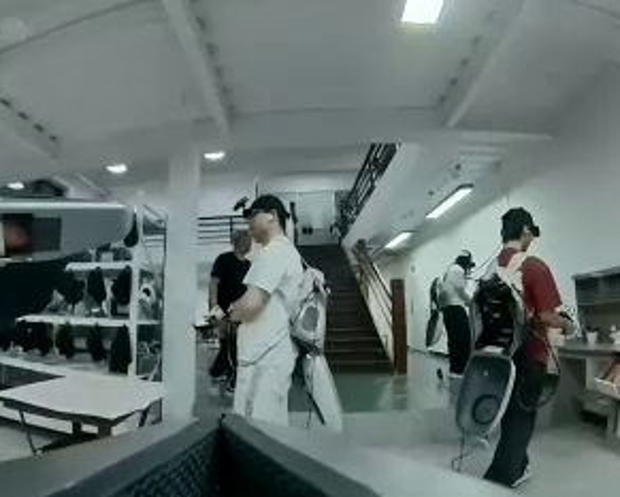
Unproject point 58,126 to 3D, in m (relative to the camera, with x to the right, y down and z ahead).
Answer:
(-2.334, -1.223, 2.376)

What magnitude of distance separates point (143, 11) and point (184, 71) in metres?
0.601

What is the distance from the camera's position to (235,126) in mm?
2721

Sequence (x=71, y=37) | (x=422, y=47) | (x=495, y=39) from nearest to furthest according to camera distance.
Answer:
(x=71, y=37), (x=495, y=39), (x=422, y=47)

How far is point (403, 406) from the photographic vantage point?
2.622m

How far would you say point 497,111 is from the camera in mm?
2883

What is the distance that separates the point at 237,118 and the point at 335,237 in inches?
105.18

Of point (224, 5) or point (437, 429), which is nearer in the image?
point (224, 5)

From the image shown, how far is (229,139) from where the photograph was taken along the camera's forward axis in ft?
8.891

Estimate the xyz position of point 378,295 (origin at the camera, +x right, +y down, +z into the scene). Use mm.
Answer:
(960, 646, 4580)

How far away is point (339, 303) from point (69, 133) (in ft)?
12.712

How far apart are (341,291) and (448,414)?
2282mm

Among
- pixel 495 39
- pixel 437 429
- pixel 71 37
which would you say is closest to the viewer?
pixel 71 37

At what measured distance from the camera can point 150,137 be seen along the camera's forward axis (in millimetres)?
2681

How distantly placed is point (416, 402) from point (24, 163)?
15.336 ft

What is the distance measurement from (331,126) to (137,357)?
242.2 centimetres

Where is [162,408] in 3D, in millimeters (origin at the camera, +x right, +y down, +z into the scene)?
(-1113, 1286, 2199)

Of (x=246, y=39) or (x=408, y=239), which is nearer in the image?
(x=246, y=39)

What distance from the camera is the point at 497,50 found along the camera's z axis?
1.881m

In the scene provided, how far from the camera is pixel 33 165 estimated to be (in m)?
2.597

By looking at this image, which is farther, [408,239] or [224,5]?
[408,239]

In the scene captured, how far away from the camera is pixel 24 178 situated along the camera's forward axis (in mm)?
2591

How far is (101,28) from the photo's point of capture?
154.7 centimetres
